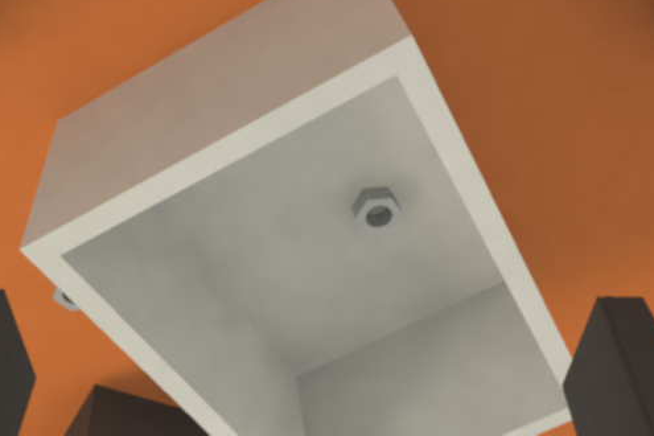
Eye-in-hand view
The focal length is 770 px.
How far should the end effector advance along its axis to be level with the bin near column 284, row 239? Answer in cm. around 14.6 cm
How far should the end effector advance along its axis to be level with the nut near column 377, row 219? Answer in cm. around 14.8 cm
How far should the end effector advance along its axis to be level with the spot at pixel column 315, row 130? Answer in cm. around 15.3 cm
How far should the end effector advance along its axis to be level with the spot at pixel column 328, row 221? Answer in cm. around 14.9 cm
How far should the end effector advance along its axis to be level with the spot at pixel column 441, row 290? Answer in cm. around 15.1 cm
Work out how far left or right the nut near column 377, row 219 is from the claw. Answer in cm. right by 3.0 cm
The spot at pixel column 441, row 290 is to the right of the end effector, true? yes
